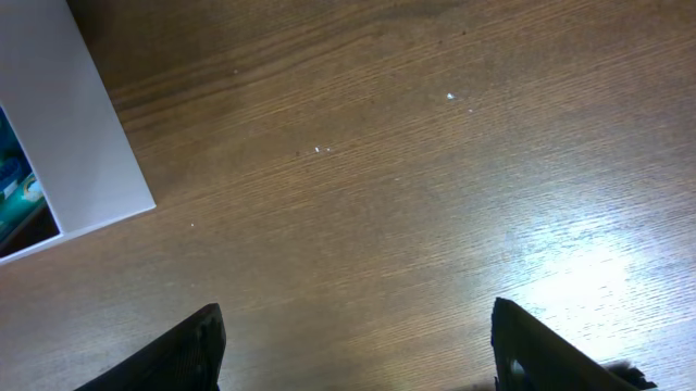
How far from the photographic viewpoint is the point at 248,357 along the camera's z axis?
0.314 metres

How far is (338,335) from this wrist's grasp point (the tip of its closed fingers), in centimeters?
22.6

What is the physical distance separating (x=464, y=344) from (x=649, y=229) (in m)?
0.169

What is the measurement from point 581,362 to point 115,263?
34.9 centimetres

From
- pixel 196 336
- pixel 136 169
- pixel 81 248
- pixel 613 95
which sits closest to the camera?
pixel 196 336

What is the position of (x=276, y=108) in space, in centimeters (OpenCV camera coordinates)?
(-5.3, -6.8, 27.7)

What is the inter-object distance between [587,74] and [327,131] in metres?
0.195

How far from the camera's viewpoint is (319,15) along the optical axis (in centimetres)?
26.3

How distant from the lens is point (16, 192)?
26.5 cm

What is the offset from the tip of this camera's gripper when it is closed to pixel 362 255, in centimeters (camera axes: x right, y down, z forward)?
(1.5, 1.5, 19.6)

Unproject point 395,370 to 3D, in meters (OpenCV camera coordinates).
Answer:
(0.044, 0.153, 0.305)

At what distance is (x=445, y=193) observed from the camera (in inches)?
10.91

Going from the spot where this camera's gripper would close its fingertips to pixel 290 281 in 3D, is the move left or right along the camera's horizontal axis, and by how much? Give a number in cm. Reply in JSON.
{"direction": "left", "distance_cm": 4.6}

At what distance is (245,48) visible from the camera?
0.271 m

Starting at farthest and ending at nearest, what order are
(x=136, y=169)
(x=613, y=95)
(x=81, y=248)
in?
(x=81, y=248), (x=136, y=169), (x=613, y=95)

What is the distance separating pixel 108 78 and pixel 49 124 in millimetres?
80

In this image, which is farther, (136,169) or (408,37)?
(136,169)

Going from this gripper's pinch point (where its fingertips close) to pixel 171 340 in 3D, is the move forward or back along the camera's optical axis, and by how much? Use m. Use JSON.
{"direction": "back", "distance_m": 0.023}

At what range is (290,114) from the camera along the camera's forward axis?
277mm

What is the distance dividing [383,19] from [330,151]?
10.6cm

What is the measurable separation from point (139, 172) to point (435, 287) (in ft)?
0.864

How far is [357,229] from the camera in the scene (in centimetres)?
28.7

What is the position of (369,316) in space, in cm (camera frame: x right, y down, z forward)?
(2.1, 10.4, 29.9)

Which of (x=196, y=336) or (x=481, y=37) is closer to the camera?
(x=196, y=336)

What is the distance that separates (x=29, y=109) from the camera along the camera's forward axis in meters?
0.211

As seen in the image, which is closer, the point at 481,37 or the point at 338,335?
the point at 481,37

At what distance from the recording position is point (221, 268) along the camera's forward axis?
30.2 centimetres
